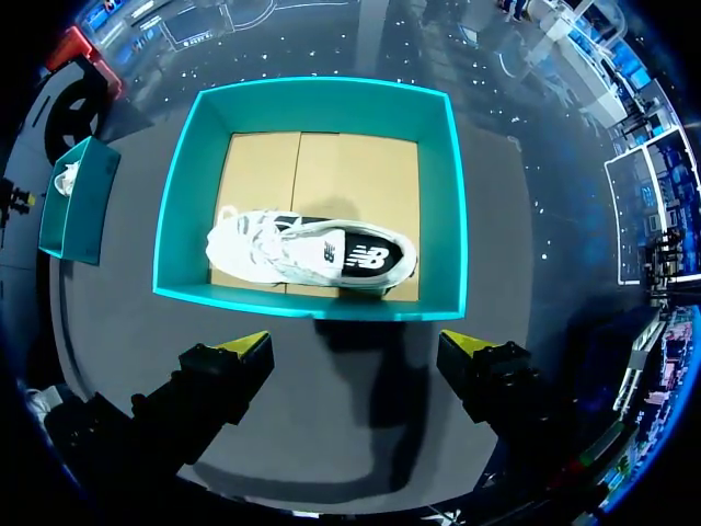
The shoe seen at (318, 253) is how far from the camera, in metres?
0.262 m
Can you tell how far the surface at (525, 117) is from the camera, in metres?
0.439 m
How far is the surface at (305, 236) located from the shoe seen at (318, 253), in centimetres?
2.6 cm
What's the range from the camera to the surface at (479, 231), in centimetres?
39.0 cm
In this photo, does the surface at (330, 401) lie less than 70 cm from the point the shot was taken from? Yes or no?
yes
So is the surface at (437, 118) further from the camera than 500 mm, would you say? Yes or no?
no
